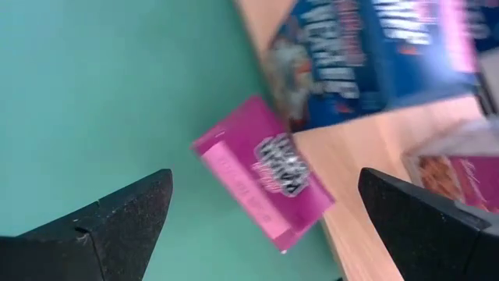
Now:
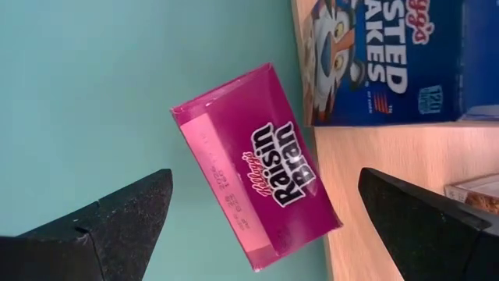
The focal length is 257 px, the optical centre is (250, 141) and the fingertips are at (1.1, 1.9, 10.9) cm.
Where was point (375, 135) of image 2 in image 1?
[341, 129]
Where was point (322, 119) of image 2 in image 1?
[302, 124]
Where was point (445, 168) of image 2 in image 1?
[399, 143]
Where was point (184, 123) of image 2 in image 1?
[205, 152]
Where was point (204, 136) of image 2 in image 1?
[222, 159]
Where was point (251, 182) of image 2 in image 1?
[265, 184]
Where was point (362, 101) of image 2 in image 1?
[327, 107]
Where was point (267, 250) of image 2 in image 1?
[288, 233]
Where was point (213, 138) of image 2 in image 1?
[229, 159]
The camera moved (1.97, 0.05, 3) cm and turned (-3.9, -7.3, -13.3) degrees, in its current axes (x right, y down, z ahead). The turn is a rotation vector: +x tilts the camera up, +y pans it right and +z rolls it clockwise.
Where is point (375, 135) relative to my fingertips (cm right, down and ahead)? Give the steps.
Same point in image 1: (341, 129)
Lens distortion: small
Corrected for the turn = (341, 129) rotated by (3.9, 7.3, 13.3) degrees = (382, 137)
Parallax in x = 382 - 375 = 7 px, too small to triangulate
Depth by eye ~ 19.2 cm
Right of the camera = (x - centre x) * depth / focal length = (375 - 250) * 19.2 / 257 = 9.3 cm
Down from the camera = (y - centre y) * depth / focal length = (135 - 141) * 19.2 / 257 = -0.4 cm
Offset = (right, down, depth) - fingertips = (9.3, -0.4, 19.2) - (1.1, 1.9, 10.9) = (8.2, -2.3, 8.3) cm
Between the fingers? no
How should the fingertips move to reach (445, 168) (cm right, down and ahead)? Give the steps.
Same point in image 1: (399, 143)
Lens distortion: small
Corrected for the turn = (399, 143) rotated by (3.9, 7.3, 13.3) degrees = (443, 166)
Parallax in x = 443 - 445 = -2 px, too small to triangulate
Depth by eye ~ 19.8 cm
Right of the camera ~ 15.2 cm
Down from the camera ~ 2.2 cm
Offset = (right, down, depth) - fingertips = (15.2, 2.2, 19.8) - (1.1, 1.9, 10.9) = (14.1, 0.3, 8.9) cm
Between the fingers? no
